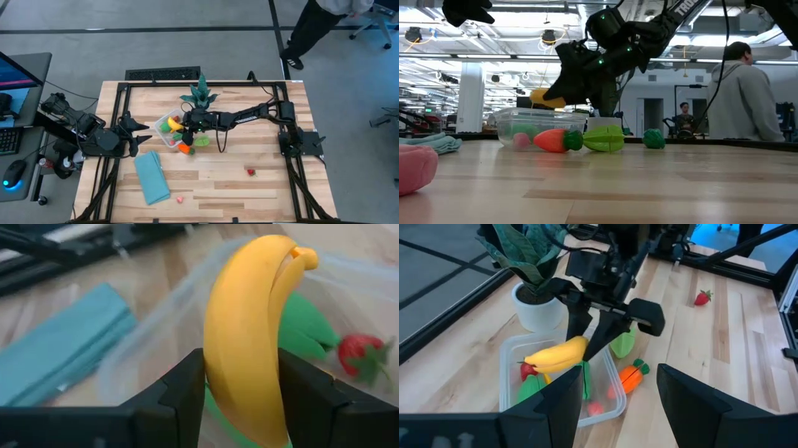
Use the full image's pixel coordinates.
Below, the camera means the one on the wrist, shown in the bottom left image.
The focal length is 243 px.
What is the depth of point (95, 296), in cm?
30.3
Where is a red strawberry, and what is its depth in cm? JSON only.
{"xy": [362, 356], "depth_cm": 16.1}
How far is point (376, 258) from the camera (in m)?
0.251
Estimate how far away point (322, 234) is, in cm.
29.5
